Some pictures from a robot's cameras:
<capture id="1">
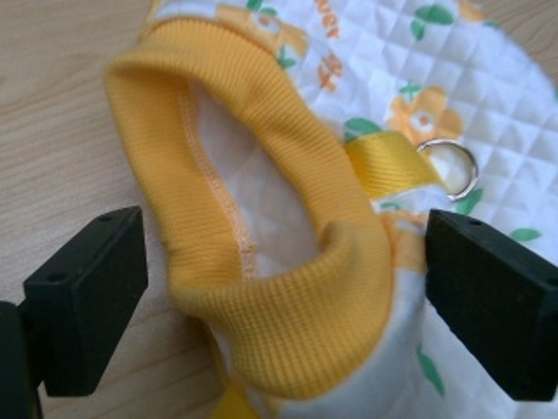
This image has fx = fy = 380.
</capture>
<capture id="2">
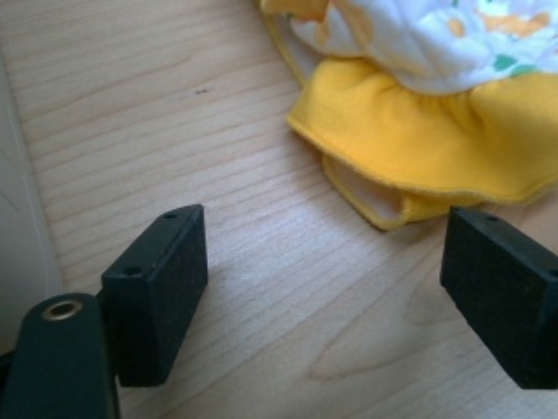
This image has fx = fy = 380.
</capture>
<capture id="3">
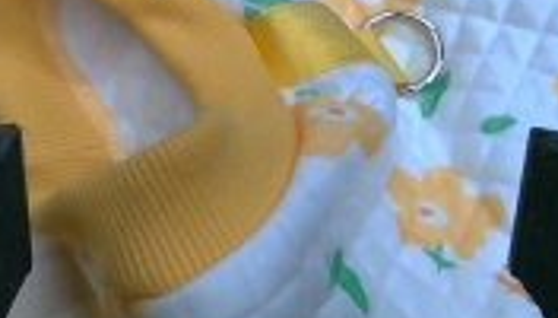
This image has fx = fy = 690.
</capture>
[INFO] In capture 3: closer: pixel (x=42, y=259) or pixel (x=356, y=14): Pixel (x=42, y=259)
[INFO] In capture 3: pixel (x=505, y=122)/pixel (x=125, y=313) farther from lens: Pixel (x=505, y=122)
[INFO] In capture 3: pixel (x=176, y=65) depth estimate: 0.152 m
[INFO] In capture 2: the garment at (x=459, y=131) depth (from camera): 0.112 m
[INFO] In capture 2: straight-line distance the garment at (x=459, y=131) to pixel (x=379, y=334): 0.064 m
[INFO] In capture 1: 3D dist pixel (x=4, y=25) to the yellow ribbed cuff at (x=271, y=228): 0.144 m
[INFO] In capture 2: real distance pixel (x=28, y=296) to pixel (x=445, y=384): 0.101 m
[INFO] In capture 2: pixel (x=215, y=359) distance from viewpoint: 0.098 m
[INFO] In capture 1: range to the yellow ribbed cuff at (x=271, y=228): 0.114 m
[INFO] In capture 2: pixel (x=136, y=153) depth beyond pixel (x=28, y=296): 0.049 m
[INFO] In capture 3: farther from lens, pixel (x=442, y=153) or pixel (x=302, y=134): Pixel (x=442, y=153)
